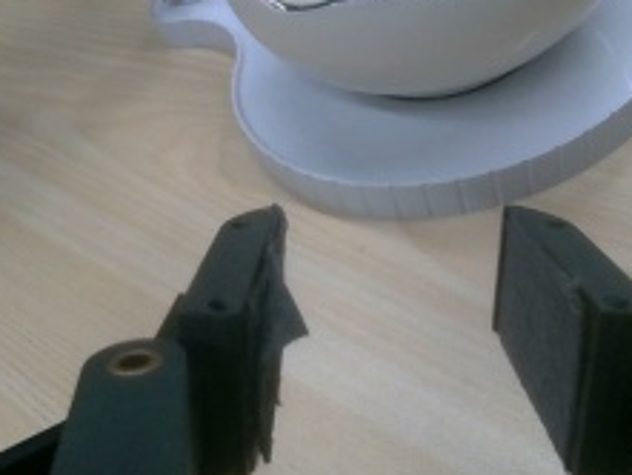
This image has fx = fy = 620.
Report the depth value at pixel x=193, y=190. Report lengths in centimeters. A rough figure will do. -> It's roughly 24 cm from the lens.
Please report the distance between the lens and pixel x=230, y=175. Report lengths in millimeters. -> The depth is 240 mm.
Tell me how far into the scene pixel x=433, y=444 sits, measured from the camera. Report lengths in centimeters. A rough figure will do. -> Pixel x=433, y=444 sits about 15 cm away.
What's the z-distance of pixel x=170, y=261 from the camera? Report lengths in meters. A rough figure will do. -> Its depth is about 0.22 m.
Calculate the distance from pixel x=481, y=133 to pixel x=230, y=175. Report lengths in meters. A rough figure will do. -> 0.10 m or so.
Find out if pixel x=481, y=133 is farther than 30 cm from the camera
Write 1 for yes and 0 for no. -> 0
